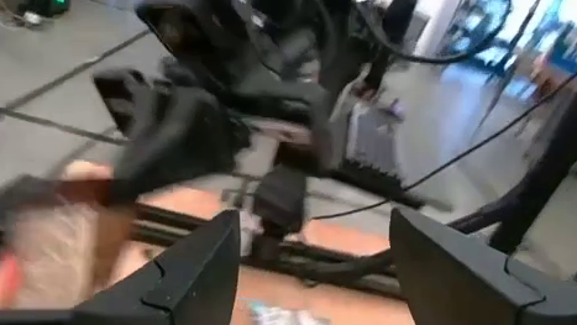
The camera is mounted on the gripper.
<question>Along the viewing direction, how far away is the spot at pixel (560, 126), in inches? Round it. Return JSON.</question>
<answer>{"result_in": 22}</answer>
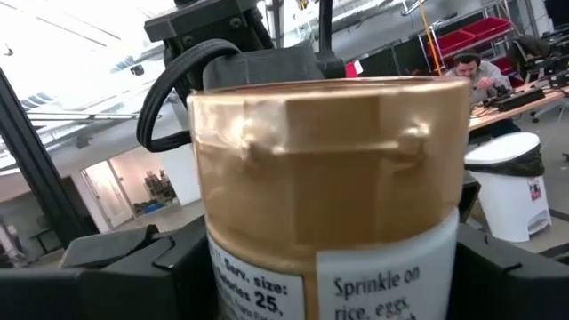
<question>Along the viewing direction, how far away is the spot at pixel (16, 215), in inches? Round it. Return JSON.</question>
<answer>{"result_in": 157}</answer>
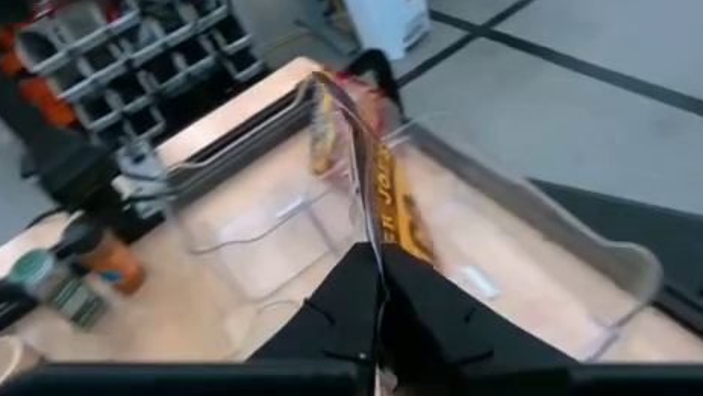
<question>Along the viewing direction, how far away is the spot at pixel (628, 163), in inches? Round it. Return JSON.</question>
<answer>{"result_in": 62}</answer>
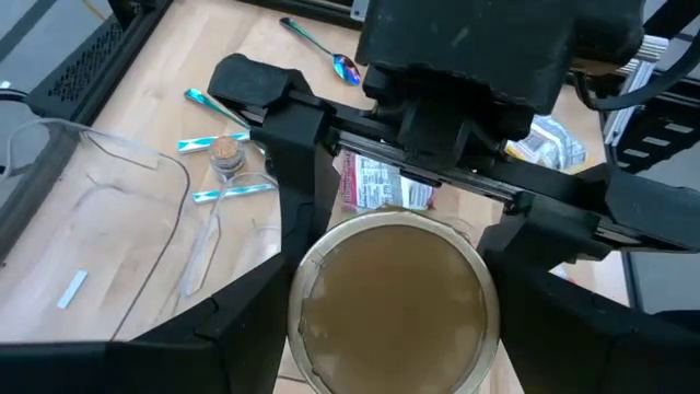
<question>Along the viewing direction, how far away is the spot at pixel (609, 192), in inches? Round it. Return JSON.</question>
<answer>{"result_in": 4}</answer>
